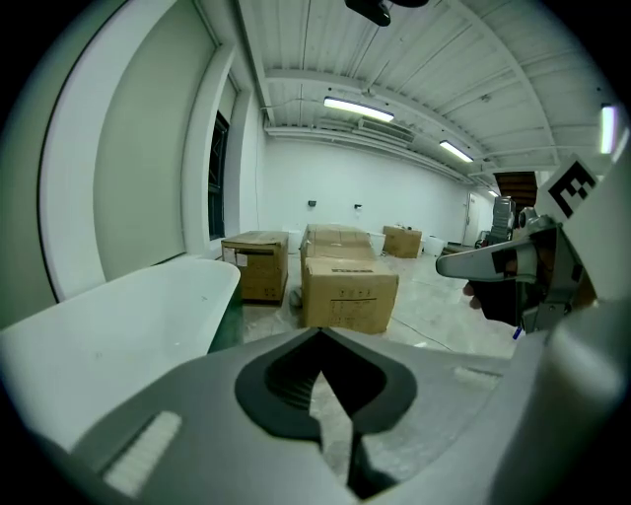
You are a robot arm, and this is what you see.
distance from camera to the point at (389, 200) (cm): 337
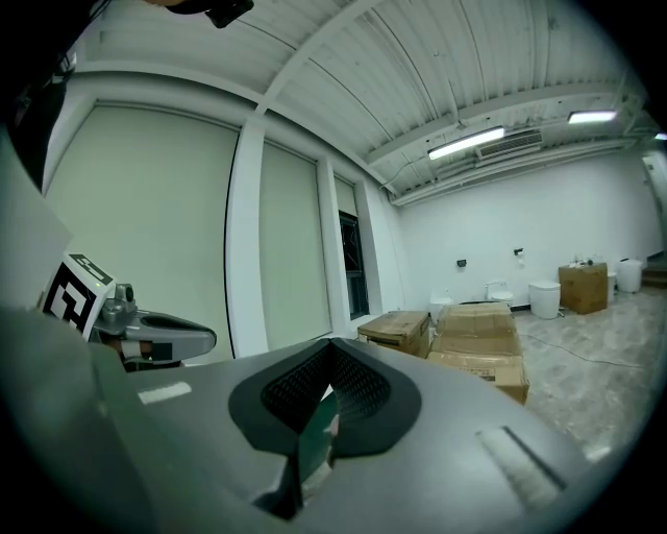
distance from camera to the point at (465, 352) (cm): 71
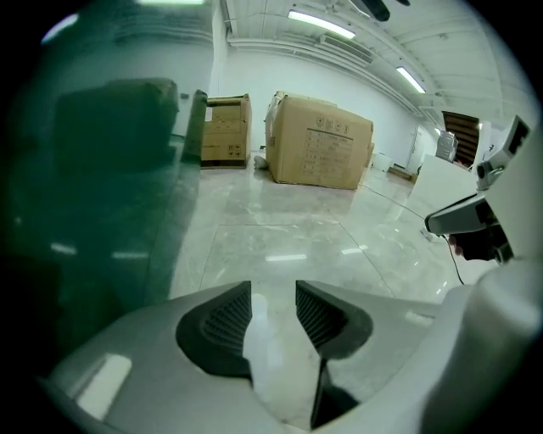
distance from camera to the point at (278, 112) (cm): 53
